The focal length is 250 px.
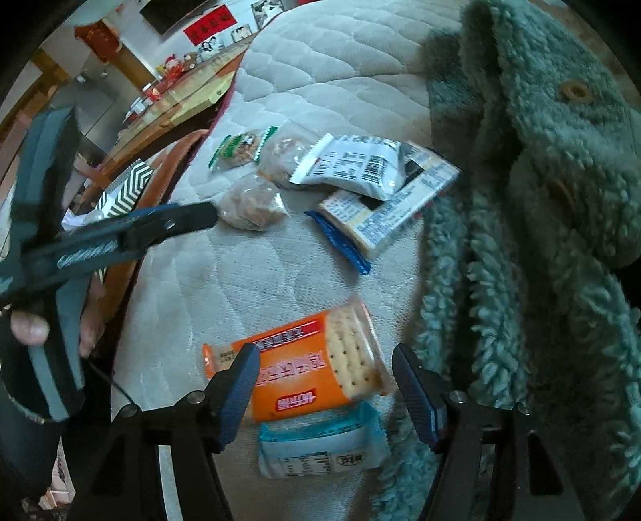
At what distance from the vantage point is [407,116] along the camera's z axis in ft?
0.749

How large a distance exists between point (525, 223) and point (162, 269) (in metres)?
0.343

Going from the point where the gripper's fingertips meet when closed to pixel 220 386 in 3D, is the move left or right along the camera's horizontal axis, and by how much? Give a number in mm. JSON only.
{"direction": "left", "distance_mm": 39}

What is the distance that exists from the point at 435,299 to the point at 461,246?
0.135ft

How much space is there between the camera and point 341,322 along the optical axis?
145mm

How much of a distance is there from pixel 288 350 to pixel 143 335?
205 mm

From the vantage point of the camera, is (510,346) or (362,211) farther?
(362,211)

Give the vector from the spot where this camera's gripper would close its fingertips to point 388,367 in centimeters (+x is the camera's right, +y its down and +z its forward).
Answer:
(4.2, 1.7, 2.2)

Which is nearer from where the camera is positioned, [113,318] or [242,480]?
[242,480]

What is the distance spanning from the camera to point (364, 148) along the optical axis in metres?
0.159

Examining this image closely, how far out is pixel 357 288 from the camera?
0.172 meters

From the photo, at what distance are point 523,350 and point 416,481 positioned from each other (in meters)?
0.096

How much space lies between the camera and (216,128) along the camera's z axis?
34.2 centimetres

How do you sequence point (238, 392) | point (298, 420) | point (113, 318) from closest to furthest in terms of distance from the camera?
1. point (238, 392)
2. point (298, 420)
3. point (113, 318)

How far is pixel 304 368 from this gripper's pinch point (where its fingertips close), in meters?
0.020

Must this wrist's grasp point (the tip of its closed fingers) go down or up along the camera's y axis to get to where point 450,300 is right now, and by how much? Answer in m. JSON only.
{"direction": "up", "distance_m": 0.027}

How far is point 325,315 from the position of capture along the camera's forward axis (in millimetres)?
150

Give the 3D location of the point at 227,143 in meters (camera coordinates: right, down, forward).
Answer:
(-0.115, -0.172, 0.249)

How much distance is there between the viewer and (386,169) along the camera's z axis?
6.10 inches

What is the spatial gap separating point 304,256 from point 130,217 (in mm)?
127

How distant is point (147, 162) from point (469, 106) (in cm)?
58.9

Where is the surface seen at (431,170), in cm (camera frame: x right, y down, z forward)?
(8.4, -8.8, 16.2)

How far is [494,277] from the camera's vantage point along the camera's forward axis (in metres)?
0.109

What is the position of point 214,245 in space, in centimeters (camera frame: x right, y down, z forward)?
(-10.5, -3.8, 22.1)

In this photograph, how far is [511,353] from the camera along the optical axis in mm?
90

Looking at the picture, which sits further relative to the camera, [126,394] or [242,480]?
[126,394]

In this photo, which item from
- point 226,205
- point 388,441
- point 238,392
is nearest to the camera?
point 238,392
